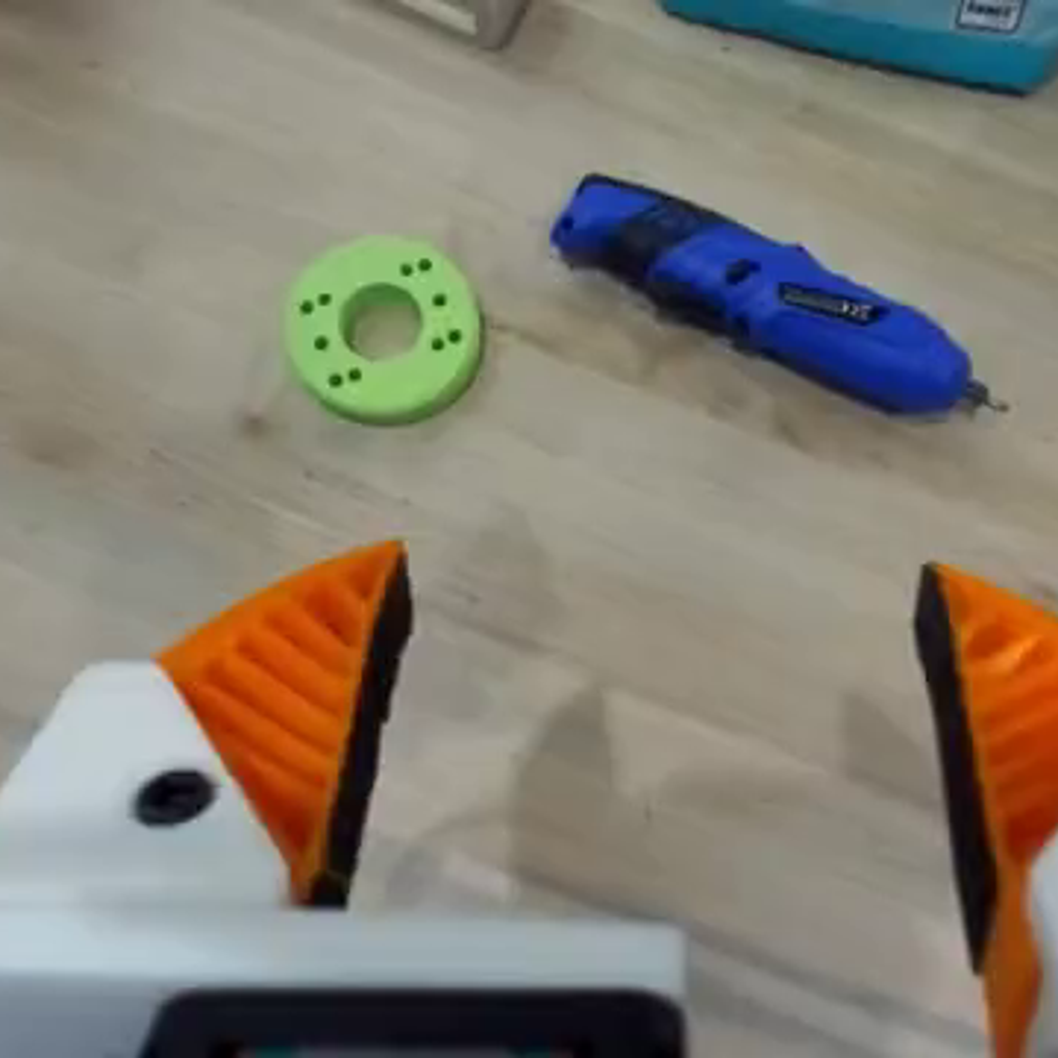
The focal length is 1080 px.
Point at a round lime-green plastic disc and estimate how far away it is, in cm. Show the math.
Location: (389, 392)
Edge pixels: (286, 329), (480, 329)
Apparent size = 480 - 286 = 194 px
True size ≈ 8.9 cm
Distance from the camera = focal length · true size / apparent size = 1080 · 8.9 / 194 = 49.5 cm
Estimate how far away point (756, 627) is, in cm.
49.4
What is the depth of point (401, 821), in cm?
46.6
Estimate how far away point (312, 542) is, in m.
0.492
